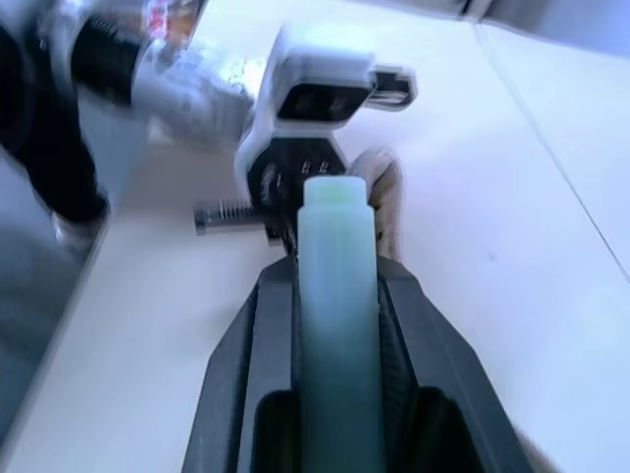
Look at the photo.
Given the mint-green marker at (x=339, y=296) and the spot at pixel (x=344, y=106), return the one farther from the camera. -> I think the spot at pixel (x=344, y=106).
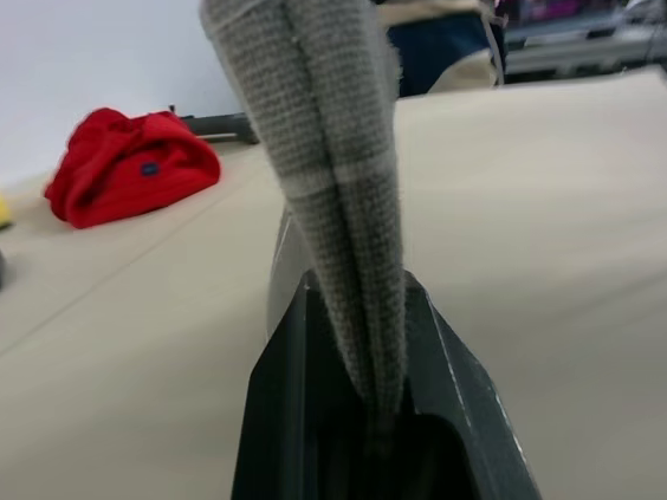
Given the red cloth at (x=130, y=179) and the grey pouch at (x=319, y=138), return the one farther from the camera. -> I think the red cloth.
